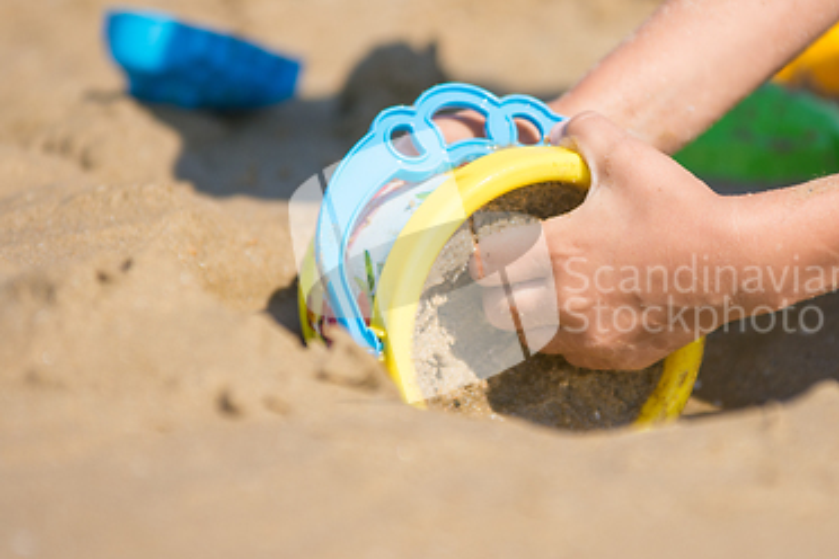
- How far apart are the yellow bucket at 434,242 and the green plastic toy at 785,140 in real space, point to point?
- My estimate is 31.1 centimetres.
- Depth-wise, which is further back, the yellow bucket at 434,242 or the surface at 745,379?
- It's the surface at 745,379.
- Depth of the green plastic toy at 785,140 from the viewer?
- Looks like 75.1 centimetres.
